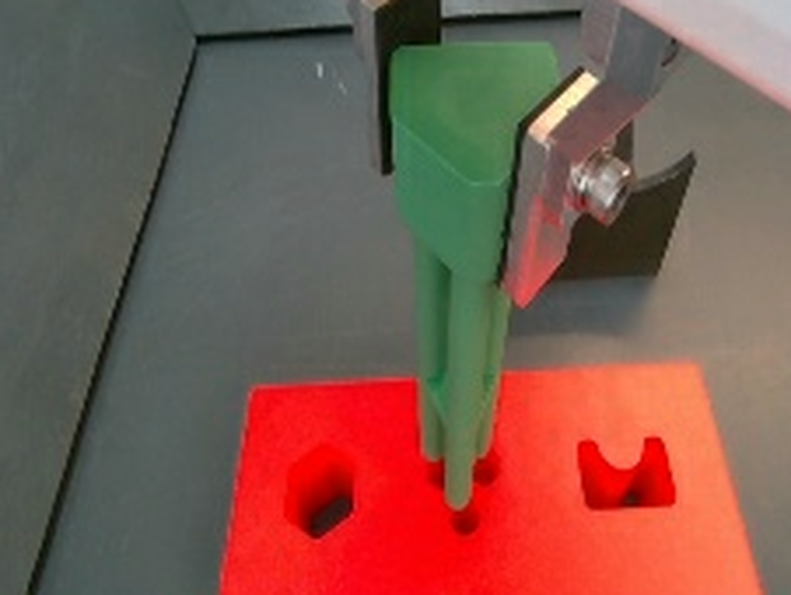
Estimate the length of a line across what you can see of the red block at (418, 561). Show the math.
Actual size: about 22.6 cm
Opposite edges: (225, 561), (750, 561)
Size in the image = 750 - 225 = 525 px
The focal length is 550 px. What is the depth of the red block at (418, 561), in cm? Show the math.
Depth = focal length * actual size / size in the image = 550 * 22.6 / 525 = 23.7 cm
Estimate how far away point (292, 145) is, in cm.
44.0
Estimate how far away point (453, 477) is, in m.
0.213
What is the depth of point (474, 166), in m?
0.121
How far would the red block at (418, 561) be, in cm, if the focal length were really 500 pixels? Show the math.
Depth = focal length * actual size / size in the image = 500 * 22.6 / 525 = 21.5 cm
